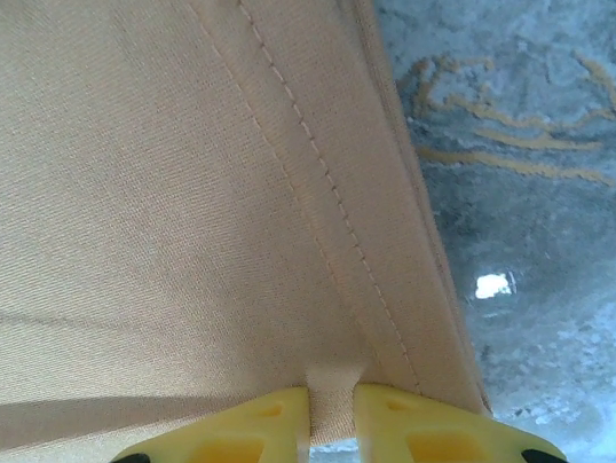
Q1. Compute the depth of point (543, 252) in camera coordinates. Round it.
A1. 8 cm

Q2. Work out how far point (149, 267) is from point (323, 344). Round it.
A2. 4 cm

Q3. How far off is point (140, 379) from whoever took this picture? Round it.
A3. 10 cm

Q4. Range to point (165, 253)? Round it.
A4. 9 cm

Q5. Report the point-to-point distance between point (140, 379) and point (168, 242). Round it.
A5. 4 cm

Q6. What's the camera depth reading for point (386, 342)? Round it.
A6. 9 cm

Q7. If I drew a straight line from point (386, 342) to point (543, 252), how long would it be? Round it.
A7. 3 cm

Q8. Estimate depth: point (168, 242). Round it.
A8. 8 cm

